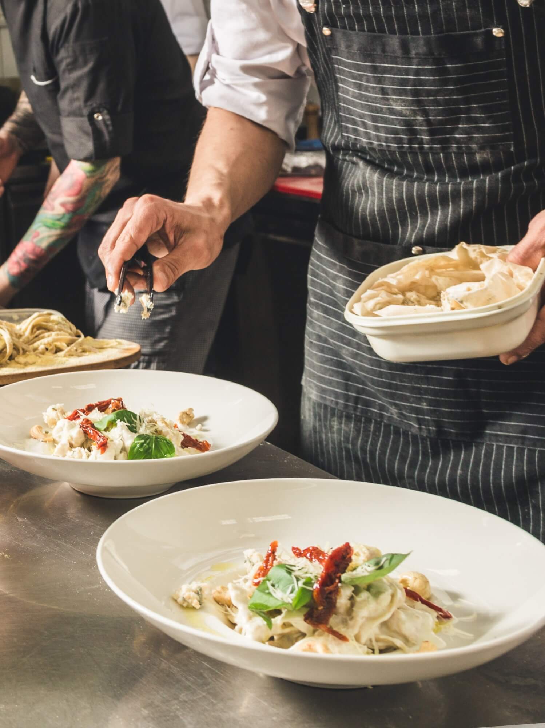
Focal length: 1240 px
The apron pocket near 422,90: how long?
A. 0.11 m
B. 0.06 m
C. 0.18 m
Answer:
C.
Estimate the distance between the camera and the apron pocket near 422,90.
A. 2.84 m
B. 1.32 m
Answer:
B.
